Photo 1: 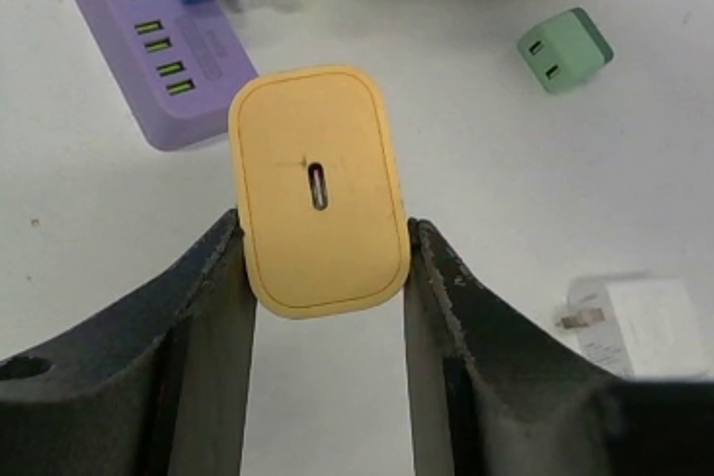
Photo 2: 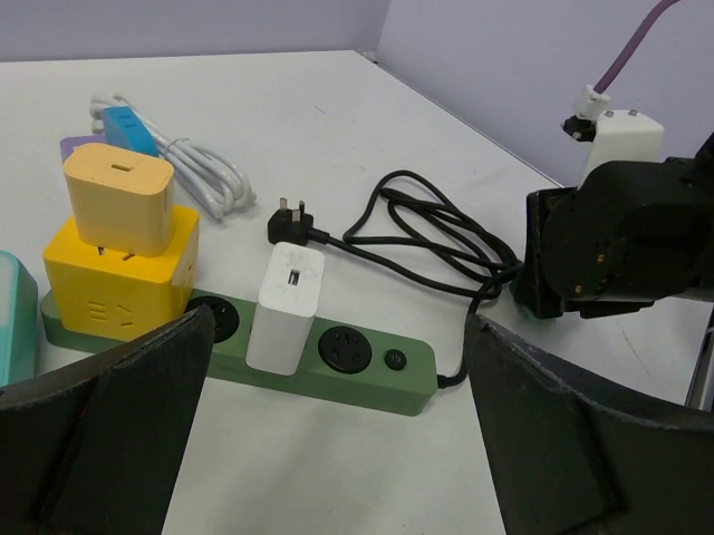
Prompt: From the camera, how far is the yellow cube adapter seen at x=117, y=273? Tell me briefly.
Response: Looks like 207 millimetres.

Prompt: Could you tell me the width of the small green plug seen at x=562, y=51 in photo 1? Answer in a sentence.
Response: I'd say 48 millimetres.

